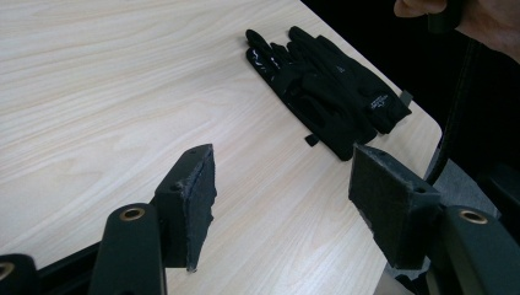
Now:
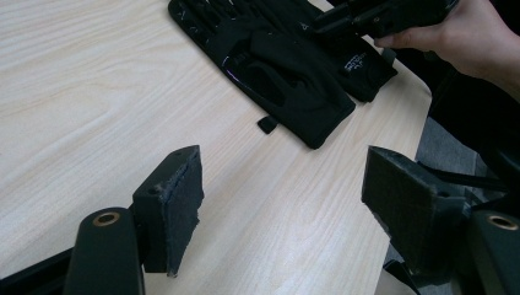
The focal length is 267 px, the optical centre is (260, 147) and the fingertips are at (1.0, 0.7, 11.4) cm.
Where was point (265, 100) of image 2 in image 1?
[311, 122]
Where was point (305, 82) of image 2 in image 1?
[340, 112]
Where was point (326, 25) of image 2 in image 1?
[358, 71]
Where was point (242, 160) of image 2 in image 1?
[292, 164]
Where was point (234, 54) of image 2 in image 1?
[291, 88]
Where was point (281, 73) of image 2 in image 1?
[322, 104]
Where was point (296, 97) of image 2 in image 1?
[332, 122]
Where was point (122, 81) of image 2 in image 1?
[218, 101]
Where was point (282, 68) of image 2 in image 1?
[323, 100]
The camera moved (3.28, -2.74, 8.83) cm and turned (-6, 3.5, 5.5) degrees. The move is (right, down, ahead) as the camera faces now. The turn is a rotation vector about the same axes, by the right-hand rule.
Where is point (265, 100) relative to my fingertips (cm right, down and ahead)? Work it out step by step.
Match in image 1: (311, 122)
Lens distortion: small
Corrected for the turn = (311, 122) rotated by (6, -3.5, -5.5) degrees = (291, 90)
Shift in x = 291 - 265 = 26 px
Pixels from centre = 291 - 260 = 31 px
Depth = (focal length * move right - pixels from centre * move ahead) / shift = (267 * 3.28 - 31 * 8.83) / 26 = (875.76 - 273.73) / 26 = 602.03 / 26 = 23.2 cm
Right of the camera = (x - centre x) * depth / focal length = (265 - 260) * 23.2 / 267 = 0.4 cm
Down from the camera = (y - centre y) * depth / focal length = (100 - 147) * 23.2 / 267 = -4.1 cm
From the fingertips = (right, down, depth) - fingertips = (0.4, -4.1, 23.2) - (1.0, 0.7, 11.4) = (-0.6, -4.8, 11.8) cm
Between the fingers? no
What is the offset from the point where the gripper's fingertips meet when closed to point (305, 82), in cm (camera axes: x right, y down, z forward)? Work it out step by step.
Match in image 1: (340, 112)
Lens distortion: small
Corrected for the turn = (340, 112) rotated by (6, -3.5, -5.5) degrees = (319, 77)
Shift in x = 319 - 305 = 14 px
Pixels from centre = 319 - 260 = 59 px
Depth = (focal length * move right - pixels from centre * move ahead) / shift = (267 * 3.28 - 59 * 8.83) / 14 = (875.76 - 520.97) / 14 = 354.79 / 14 = 25.3 cm
Right of the camera = (x - centre x) * depth / focal length = (305 - 260) * 25.3 / 267 = 4.3 cm
Down from the camera = (y - centre y) * depth / focal length = (82 - 147) * 25.3 / 267 = -6.2 cm
From the fingertips = (right, down, depth) - fingertips = (4.3, -6.2, 25.3) - (1.0, 0.7, 11.4) = (3.3, -6.9, 13.9) cm
Between the fingers? no
